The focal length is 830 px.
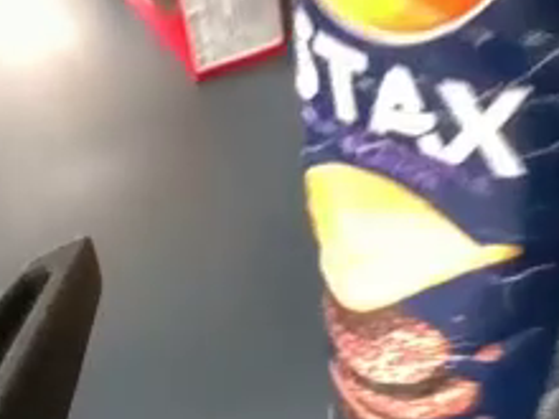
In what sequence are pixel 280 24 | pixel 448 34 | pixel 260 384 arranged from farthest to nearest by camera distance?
pixel 280 24 > pixel 260 384 > pixel 448 34

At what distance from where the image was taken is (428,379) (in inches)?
7.32

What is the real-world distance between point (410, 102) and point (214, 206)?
0.621 feet

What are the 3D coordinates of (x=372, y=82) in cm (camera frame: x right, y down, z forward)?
(1.6, -2.1, 14.5)

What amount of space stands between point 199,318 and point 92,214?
0.218 feet

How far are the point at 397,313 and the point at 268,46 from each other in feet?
0.736

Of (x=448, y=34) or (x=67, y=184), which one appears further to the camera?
(x=67, y=184)

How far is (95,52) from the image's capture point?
1.327 ft

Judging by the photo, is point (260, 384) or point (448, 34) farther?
point (260, 384)

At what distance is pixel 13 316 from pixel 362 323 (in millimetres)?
96

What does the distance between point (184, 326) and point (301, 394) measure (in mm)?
50

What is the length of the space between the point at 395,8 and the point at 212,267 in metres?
0.186

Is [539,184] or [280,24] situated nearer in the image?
[539,184]

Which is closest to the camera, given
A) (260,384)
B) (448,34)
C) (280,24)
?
(448,34)

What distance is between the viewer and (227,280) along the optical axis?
302mm

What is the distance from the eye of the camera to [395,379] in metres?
0.192

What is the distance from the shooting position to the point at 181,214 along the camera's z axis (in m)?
0.324

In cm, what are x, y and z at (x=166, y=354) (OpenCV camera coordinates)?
(-3.7, 4.9, 28.2)

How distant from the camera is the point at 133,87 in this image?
38.2cm

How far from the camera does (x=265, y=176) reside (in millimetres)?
334

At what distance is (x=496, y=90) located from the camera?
136 millimetres

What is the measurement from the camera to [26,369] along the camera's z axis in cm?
9.9

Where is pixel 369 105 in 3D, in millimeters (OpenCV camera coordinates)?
(16, -18, 148)
